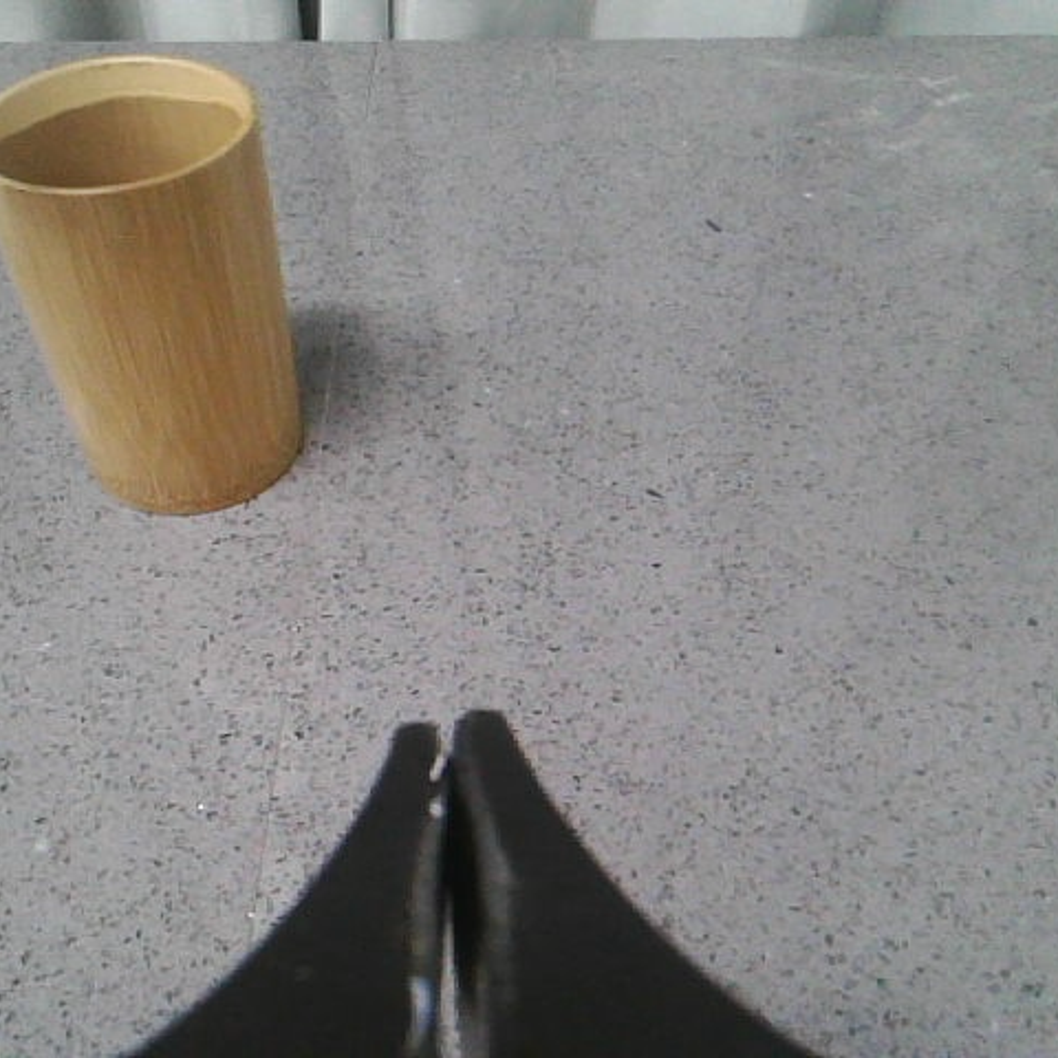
> I'm wondering whether the bamboo cylinder is less wide than 4 inches.
(1) No
(2) Yes
2
> Can u tell how long the bamboo cylinder is
(1) 5.8 inches
(2) 11.3 inches
(3) 22.2 inches
1
> please estimate depth for the bamboo cylinder
(1) 11.8 inches
(2) 7.8 inches
1
